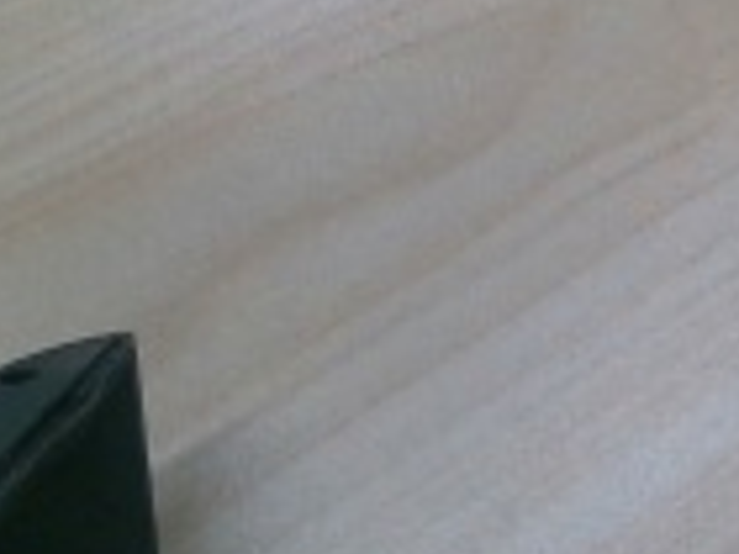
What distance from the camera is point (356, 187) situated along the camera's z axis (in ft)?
0.417

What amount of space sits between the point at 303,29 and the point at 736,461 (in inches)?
2.82

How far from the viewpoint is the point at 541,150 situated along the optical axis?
12.8cm

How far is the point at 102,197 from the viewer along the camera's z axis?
0.129 m

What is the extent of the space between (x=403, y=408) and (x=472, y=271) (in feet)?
0.056

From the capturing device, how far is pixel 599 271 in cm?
11.9

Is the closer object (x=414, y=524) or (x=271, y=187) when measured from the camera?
(x=414, y=524)

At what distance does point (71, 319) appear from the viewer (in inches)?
4.78

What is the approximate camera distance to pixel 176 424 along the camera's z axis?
114 millimetres

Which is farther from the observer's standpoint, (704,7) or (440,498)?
(704,7)

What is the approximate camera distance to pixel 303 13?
0.141 meters

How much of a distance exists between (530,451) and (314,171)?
40 mm

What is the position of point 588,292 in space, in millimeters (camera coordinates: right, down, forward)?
(23, 2, 118)

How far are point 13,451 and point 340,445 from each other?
0.042m

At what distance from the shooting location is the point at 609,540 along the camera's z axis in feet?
0.342

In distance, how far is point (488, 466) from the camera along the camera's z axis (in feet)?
0.358

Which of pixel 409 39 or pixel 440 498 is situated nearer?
pixel 440 498

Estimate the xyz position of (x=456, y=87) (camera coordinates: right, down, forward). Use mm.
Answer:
(10, -22, 133)

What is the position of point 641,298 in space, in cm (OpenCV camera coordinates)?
(2.8, 0.2, 11.7)

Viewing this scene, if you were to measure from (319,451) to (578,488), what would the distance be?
0.025 m
